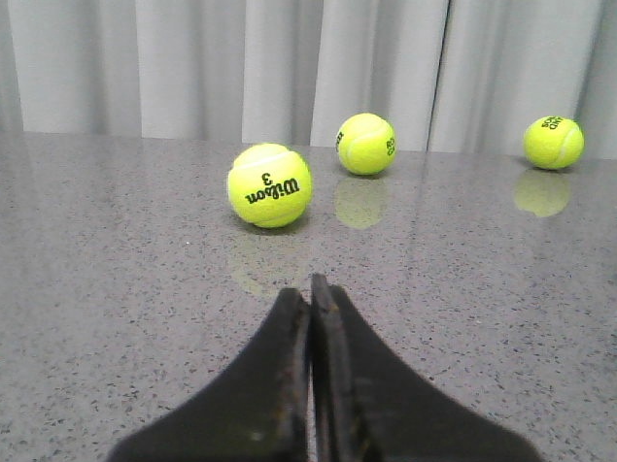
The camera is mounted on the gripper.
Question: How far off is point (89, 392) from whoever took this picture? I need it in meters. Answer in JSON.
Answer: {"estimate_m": 0.225}

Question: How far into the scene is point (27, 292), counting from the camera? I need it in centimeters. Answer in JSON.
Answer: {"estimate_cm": 30.2}

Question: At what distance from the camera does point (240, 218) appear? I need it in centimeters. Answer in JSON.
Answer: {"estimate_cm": 41.7}

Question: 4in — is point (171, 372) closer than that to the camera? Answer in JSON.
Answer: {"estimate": false}

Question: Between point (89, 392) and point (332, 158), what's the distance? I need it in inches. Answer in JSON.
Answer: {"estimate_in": 17.3}

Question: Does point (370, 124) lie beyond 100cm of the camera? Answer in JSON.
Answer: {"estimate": false}

